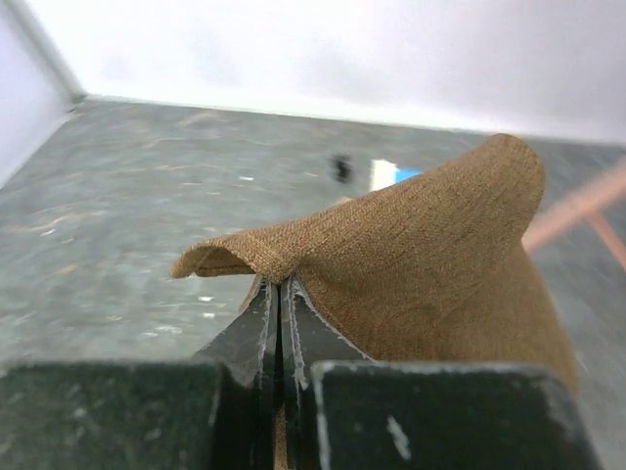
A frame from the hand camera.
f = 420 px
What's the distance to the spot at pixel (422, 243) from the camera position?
The depth at the spot at pixel (422, 243) is 0.155 m.

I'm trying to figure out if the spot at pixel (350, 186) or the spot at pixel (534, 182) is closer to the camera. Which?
Weighing the spot at pixel (350, 186) against the spot at pixel (534, 182) for camera distance, the nearer is the spot at pixel (534, 182).

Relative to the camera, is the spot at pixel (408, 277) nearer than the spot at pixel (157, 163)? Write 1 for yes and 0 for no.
1

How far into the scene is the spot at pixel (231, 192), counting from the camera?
The distance between the camera and the spot at pixel (231, 192) comes out to 0.621 m.

